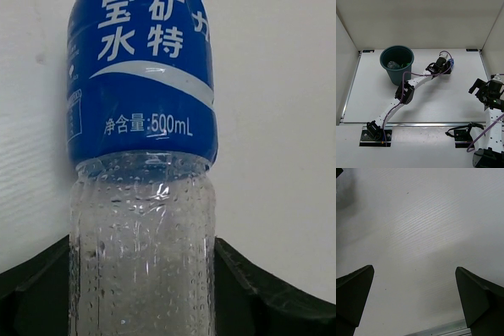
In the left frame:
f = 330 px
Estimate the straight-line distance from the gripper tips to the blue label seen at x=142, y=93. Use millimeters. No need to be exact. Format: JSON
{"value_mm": 67}
